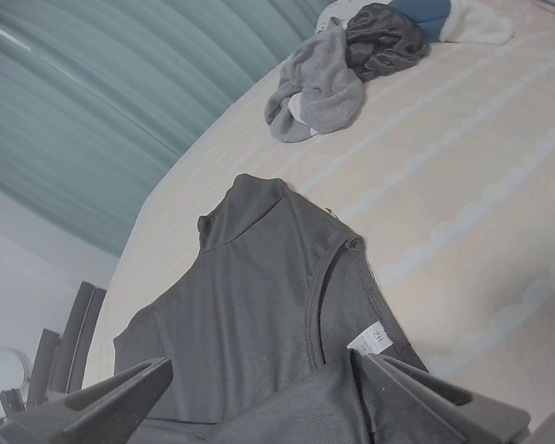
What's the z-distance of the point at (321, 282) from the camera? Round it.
Maybe 17 cm.
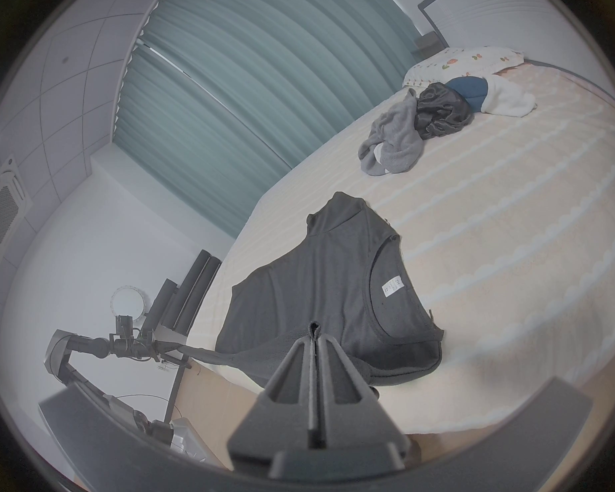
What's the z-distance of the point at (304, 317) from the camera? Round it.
Maybe 32 cm.
